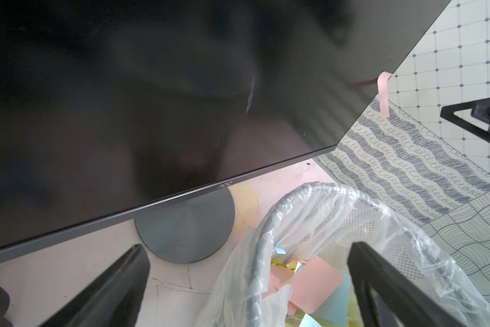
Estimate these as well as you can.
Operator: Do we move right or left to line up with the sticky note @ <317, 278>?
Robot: right
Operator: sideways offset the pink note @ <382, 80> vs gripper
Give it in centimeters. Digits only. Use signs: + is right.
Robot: +23.1
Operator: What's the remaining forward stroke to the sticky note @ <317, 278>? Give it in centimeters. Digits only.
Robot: 11.0
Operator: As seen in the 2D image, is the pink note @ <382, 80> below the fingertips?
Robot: no
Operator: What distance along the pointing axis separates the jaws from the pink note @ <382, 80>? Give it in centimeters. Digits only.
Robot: 30.6
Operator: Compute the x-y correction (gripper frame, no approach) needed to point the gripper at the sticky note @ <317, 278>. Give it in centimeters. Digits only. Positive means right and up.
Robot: +9.1, -20.0
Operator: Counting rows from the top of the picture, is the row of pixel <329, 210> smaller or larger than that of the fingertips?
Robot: smaller
